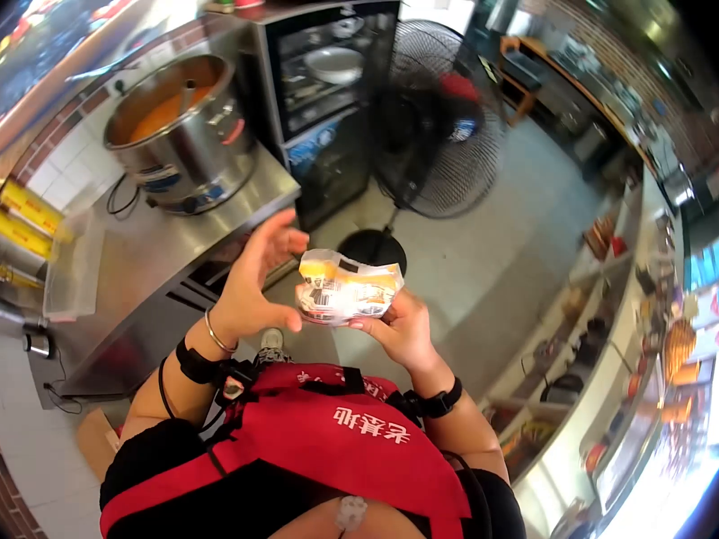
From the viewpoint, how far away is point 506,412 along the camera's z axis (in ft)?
3.36

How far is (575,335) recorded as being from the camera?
107.0 cm

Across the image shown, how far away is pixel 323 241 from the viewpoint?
1.55 m

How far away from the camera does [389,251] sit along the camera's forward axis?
1517mm

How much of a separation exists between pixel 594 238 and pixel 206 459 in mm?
2627

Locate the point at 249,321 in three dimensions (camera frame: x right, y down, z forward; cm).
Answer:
(-11.0, 5.2, 26.0)

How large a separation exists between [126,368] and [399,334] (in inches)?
65.52

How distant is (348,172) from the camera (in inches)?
59.87

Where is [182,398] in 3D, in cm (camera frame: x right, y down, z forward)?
(-20.9, 15.5, 25.4)

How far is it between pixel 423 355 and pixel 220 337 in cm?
24.5

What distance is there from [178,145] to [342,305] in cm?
71.4

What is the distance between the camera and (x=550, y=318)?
1.47 meters

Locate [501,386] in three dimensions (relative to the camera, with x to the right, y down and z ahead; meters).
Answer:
(0.815, 0.656, 1.324)

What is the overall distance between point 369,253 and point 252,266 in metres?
1.26

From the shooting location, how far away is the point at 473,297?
165.3 centimetres

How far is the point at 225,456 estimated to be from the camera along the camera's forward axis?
6.57 inches

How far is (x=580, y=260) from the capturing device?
1.63m
